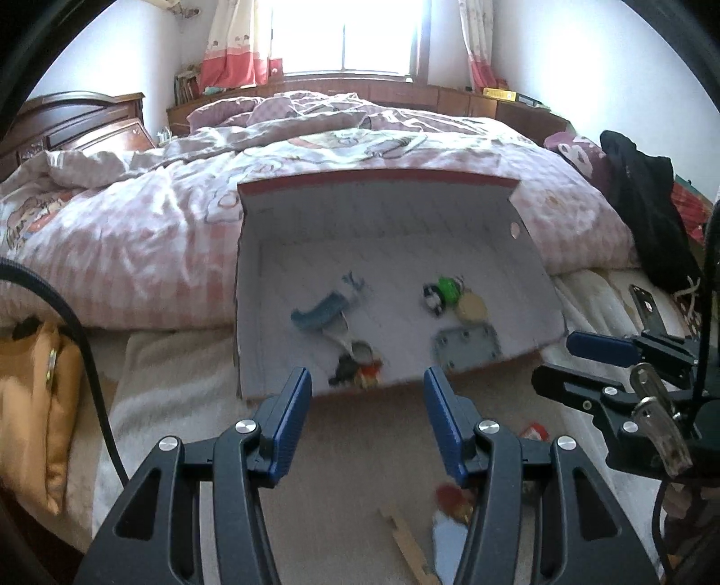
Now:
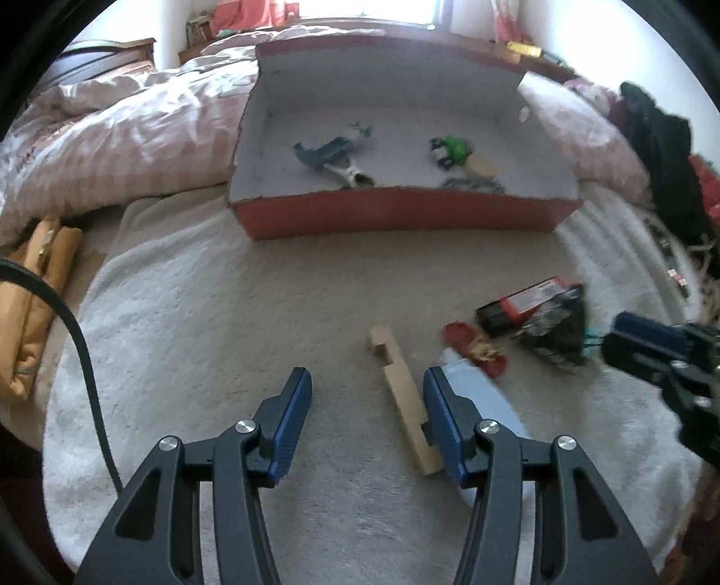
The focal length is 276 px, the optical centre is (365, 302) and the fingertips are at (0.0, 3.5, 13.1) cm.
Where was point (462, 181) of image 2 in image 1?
[454, 329]
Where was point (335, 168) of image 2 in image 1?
[333, 333]
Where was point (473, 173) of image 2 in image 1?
[465, 318]
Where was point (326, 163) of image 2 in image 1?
[324, 328]
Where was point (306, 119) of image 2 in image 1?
[299, 257]
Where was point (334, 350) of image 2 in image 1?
[351, 520]
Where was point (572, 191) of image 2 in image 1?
[560, 324]
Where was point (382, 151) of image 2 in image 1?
[377, 302]
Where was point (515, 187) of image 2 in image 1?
[506, 327]
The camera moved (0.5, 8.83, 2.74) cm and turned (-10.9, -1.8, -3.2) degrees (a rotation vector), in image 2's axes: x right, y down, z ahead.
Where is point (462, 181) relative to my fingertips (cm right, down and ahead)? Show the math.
In image 1: (454, 329)
Lens distortion: too large to triangulate
Estimated depth ≈ 21.1 cm
Right of the camera ≈ 8.3 cm
Down from the camera ≈ -10.4 cm
Offset = (right, down, depth) − fingertips = (8.3, -10.4, 21.1) − (0.0, 3.5, 13.1) = (8.3, -13.9, 8.0) cm
Would closing now pinch that exact spot? no
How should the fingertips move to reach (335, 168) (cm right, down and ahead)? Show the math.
In image 1: (333, 333)
Lens distortion: too large to triangulate
Estimated depth ≈ 20.3 cm
Right of the camera ≈ -2.4 cm
Down from the camera ≈ -10.8 cm
Offset = (right, down, depth) − fingertips = (-2.4, -10.8, 20.3) − (0.0, 3.5, 13.1) = (-2.4, -14.3, 7.2) cm
Would closing now pinch that exact spot? no
